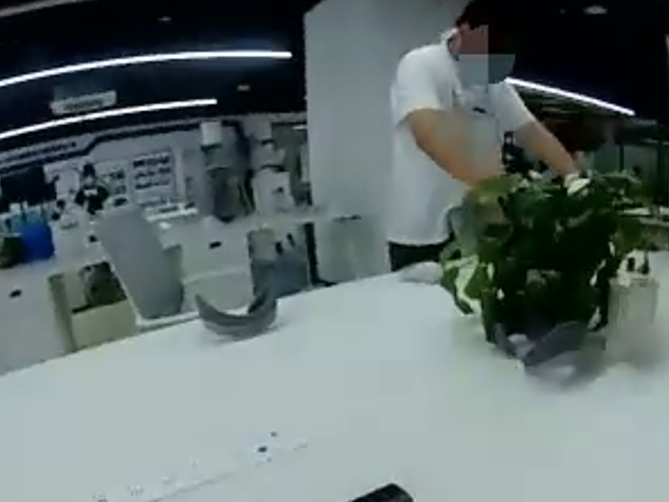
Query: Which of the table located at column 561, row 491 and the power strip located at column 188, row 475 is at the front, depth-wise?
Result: The table
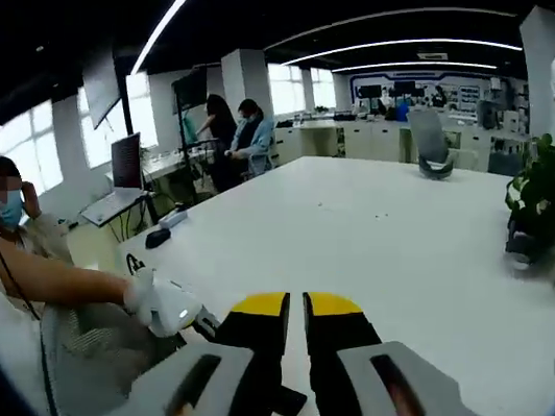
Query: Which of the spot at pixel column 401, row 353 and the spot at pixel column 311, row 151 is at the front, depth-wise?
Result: The spot at pixel column 401, row 353
